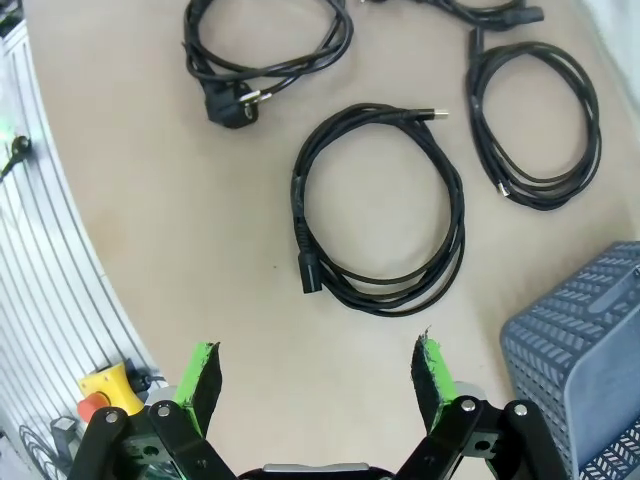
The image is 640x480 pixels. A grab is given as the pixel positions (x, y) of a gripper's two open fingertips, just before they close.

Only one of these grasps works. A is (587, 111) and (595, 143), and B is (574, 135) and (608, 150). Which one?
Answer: B

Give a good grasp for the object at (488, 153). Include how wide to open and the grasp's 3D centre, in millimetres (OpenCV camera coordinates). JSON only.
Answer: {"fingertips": [[580, 125], [601, 129]], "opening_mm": 35, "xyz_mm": [292, -129, 295]}

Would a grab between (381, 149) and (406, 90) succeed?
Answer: Yes

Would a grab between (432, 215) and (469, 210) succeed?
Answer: Yes

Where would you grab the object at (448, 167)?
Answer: [[281, 226], [322, 220]]

